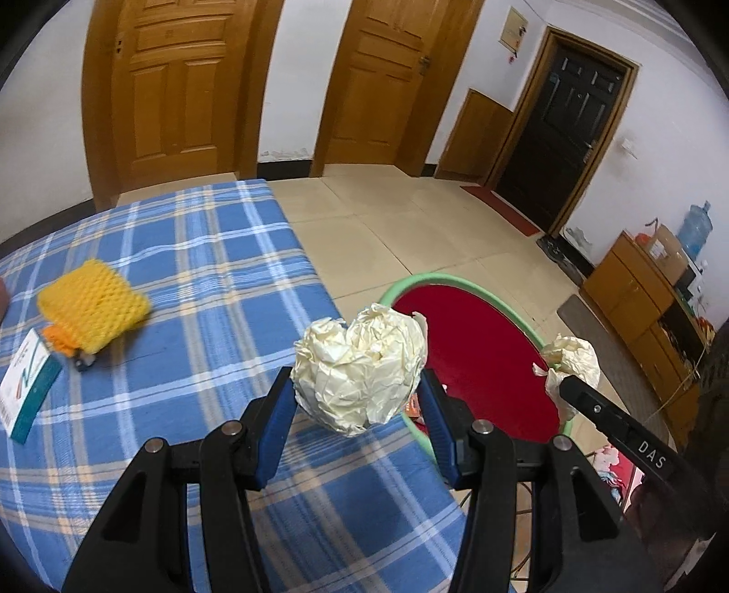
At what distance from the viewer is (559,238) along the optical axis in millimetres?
1997

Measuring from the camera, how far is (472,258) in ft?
4.747

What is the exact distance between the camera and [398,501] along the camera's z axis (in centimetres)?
13.9

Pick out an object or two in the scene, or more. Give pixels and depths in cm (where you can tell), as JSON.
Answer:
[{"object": "blue checked table", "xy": [205, 283], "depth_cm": 21.2}, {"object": "orange scrap", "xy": [59, 340]}, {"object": "yellow foam fruit net", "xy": [94, 310]}, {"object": "cabinet", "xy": [638, 292]}, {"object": "crumpled cream paper ball", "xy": [360, 365], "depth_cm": 9.9}]

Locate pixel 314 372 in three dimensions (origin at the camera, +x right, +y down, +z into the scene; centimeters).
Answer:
(-1.7, 2.6, 10.0)

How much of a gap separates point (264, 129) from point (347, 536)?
5.310ft

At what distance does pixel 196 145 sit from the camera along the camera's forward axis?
4.074ft

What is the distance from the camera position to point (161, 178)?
1240mm

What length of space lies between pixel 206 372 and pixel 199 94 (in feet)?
5.380

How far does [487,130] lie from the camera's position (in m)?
2.009

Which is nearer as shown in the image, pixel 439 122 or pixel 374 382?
pixel 374 382

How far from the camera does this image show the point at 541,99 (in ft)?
5.647

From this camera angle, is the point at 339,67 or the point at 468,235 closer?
the point at 339,67

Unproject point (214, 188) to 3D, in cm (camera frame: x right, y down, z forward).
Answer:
(-19.4, -14.9, 31.1)

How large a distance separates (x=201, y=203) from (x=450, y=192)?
7.059 ft

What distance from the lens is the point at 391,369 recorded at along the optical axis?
101mm

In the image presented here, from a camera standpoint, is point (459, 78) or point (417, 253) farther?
point (459, 78)

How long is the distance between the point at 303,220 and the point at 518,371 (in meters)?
1.196
